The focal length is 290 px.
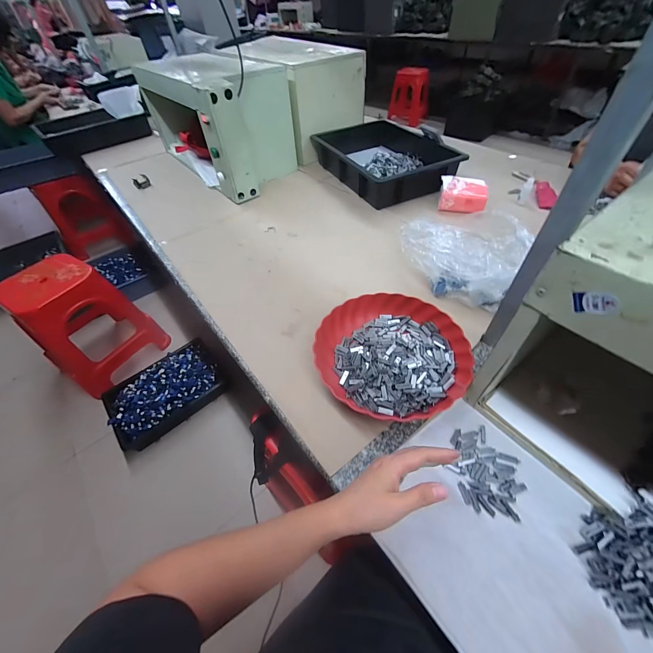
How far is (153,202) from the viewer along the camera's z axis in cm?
101.7

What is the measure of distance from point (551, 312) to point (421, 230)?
0.393 meters

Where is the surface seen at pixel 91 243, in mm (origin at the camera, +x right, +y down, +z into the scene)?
(-1710, -605, 2114)

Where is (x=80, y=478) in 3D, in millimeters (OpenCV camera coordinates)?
(-911, 564, 1076)

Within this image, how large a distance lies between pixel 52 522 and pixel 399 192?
158.4 cm

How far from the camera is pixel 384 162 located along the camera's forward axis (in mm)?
902

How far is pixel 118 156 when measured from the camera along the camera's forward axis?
137.1cm

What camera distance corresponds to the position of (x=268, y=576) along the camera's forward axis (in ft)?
0.859

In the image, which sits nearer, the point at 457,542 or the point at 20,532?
the point at 457,542

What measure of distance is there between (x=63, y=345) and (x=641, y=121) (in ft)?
5.328

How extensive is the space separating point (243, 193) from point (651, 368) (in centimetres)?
95.2

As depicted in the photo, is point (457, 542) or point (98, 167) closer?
point (457, 542)

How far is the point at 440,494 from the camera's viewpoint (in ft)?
0.921

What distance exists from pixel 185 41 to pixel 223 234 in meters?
1.874

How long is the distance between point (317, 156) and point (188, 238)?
561 mm

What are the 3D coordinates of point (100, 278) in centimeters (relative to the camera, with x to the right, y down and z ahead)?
(-94.0, -19.8, 120.6)

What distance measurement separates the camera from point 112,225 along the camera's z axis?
2085mm

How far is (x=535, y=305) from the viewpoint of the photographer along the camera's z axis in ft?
0.939

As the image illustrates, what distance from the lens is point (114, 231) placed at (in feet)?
6.879

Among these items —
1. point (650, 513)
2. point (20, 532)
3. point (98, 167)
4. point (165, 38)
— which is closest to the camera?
point (650, 513)

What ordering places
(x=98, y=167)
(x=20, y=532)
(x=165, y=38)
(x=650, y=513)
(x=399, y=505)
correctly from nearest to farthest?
1. (x=399, y=505)
2. (x=650, y=513)
3. (x=20, y=532)
4. (x=98, y=167)
5. (x=165, y=38)

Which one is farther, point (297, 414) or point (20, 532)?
point (20, 532)

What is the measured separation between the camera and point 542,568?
32.3cm
